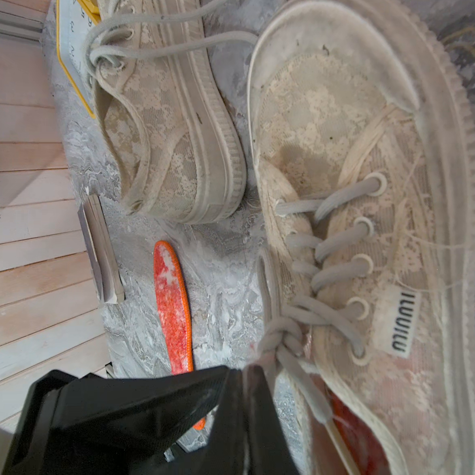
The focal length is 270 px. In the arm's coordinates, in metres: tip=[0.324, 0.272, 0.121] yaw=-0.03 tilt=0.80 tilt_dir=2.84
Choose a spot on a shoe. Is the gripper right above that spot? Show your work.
Shoe: at (363, 131)
Going straight down, the gripper lands at: (284, 354)
Offset right in the picture ≈ 0.006 m
Offset up in the picture ≈ 0.080 m
Picture right, in the arm's axes = (cos(yaw), sin(yaw)) = (cos(-0.03), sin(-0.03)) = (1.000, -0.030)
Picture up, in the arm's axes = (-sin(yaw), cos(yaw)) = (0.030, 1.000)
Move = offset right · picture right + offset up · picture up = 0.006 · (1.000, -0.030) + 0.080 · (0.030, 1.000) = (0.008, 0.080) m
Goal = tip + move = (0.324, 0.272) + (0.008, 0.080) = (0.332, 0.352) m
Distance to move = √(0.008² + 0.080²) = 0.080 m
Lined up (within 0.02 m)? 0.080 ≥ 0.02, so no
